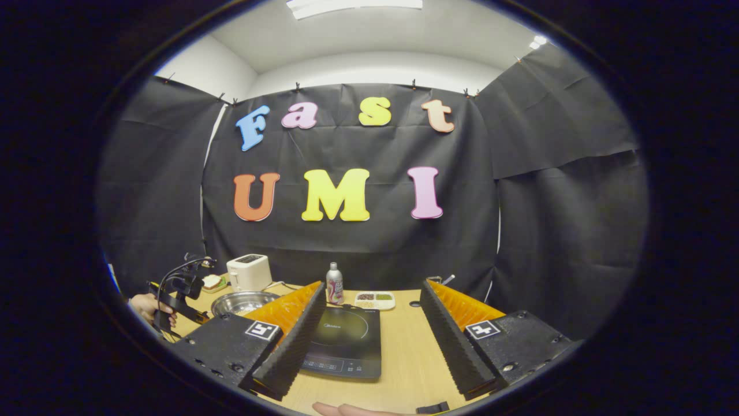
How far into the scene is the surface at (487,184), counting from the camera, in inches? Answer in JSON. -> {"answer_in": 35.4}
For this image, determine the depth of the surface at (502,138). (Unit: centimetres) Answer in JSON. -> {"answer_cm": 77.9}
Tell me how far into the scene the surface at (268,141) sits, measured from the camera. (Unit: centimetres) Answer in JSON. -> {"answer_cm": 98.0}
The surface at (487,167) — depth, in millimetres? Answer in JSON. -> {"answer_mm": 906}
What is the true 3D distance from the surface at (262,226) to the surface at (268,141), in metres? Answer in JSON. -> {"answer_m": 0.614}
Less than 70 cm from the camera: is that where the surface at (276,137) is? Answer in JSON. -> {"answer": false}
